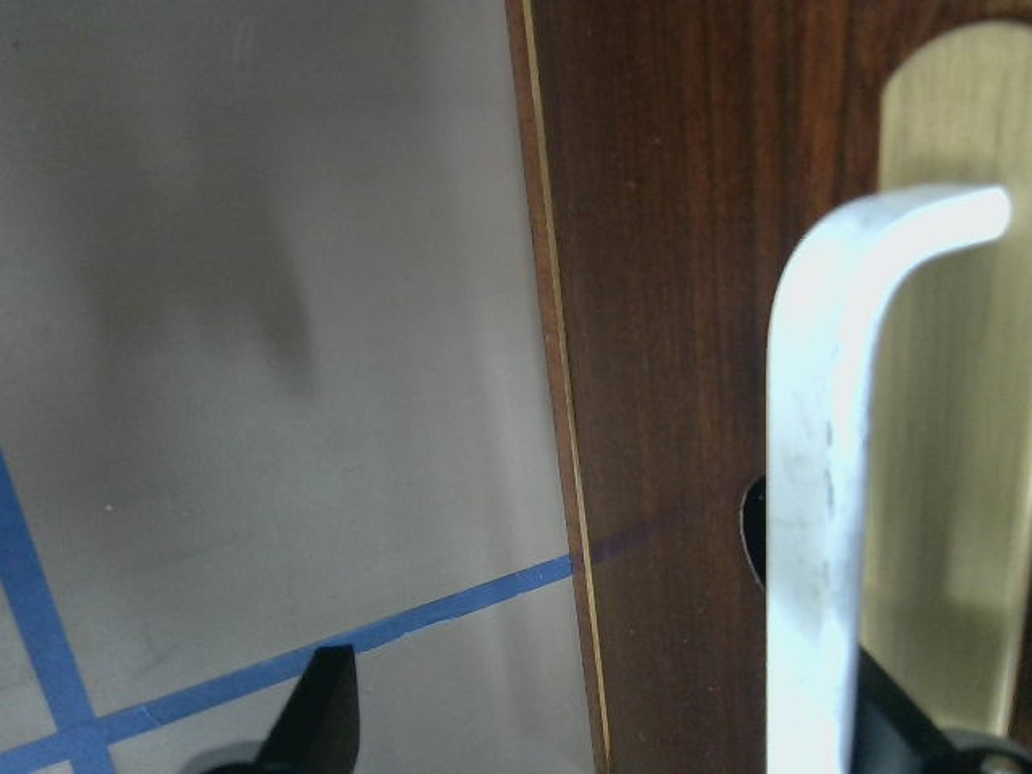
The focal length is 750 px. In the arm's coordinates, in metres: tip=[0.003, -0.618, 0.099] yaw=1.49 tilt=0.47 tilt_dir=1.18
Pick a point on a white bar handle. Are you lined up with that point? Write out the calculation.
White bar handle: pixel (821, 482)
Going straight down, the gripper lands at: (425, 494)
Gap right in the image ≈ 0.011 m
Gap up in the image ≈ 0.056 m
Image right, in the arm's axes = (cos(yaw), sin(yaw)) = (cos(1.49), sin(1.49)) = (0.081, 0.997)
Image up, in the arm's axes = (-sin(yaw), cos(yaw)) = (-0.997, 0.081)
Move = gap right * image right + gap up * image up = 0.011 * (0.081, 0.997) + 0.056 * (-0.997, 0.081) = (-0.055, 0.016) m
Goal = tip + move = (0.003, -0.618) + (-0.055, 0.016) = (-0.052, -0.602) m
Length of the move = sqrt((-0.055)^2 + 0.016^2) = 0.057 m
Lined up (within 0.02 m)? 0.057 >= 0.02, so no
